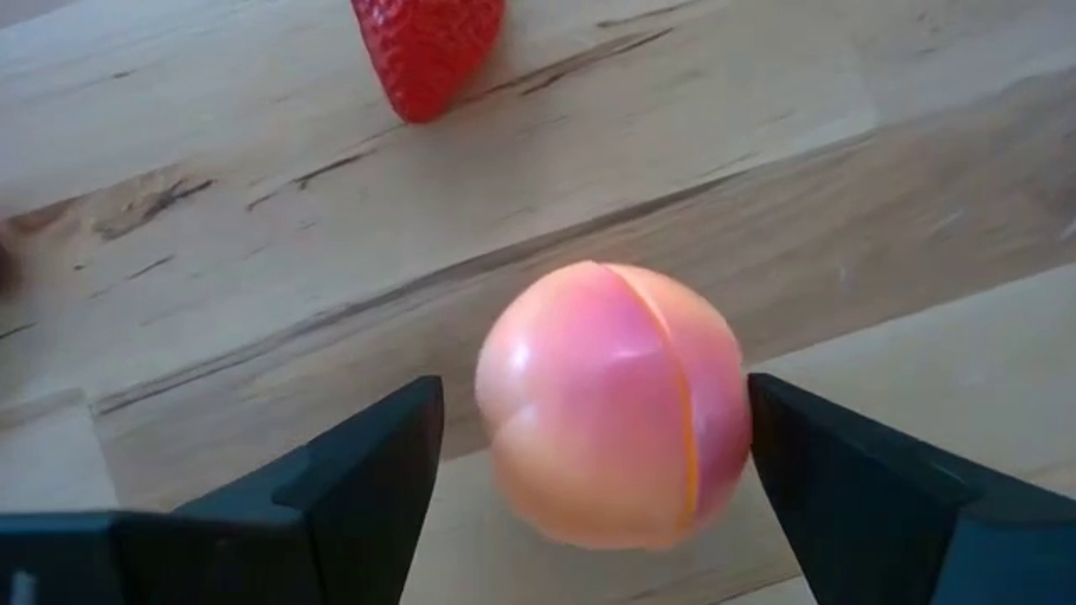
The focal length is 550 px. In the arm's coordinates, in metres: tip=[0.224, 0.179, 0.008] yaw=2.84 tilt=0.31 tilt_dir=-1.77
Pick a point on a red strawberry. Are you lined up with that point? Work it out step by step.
Red strawberry: pixel (427, 36)
Going straight down, the gripper lands at: (594, 397)
Gap right in the image: about -0.033 m
Gap up in the image: about 0.072 m
Image right, in the arm's axes = (cos(yaw), sin(yaw)) = (cos(2.84), sin(2.84)) = (-0.955, 0.297)
Image up, in the arm's axes = (-sin(yaw), cos(yaw)) = (-0.297, -0.955)
Move = gap right * image right + gap up * image up = -0.033 * (-0.955, 0.297) + 0.072 * (-0.297, -0.955) = (0.010, -0.079) m
Target = tip + move = (0.224, 0.179) + (0.010, -0.079) = (0.234, 0.100) m
Length of the move = sqrt(0.010^2 + (-0.079)^2) = 0.080 m
Lined up (within 0.02 m)? 0.080 >= 0.02, so no
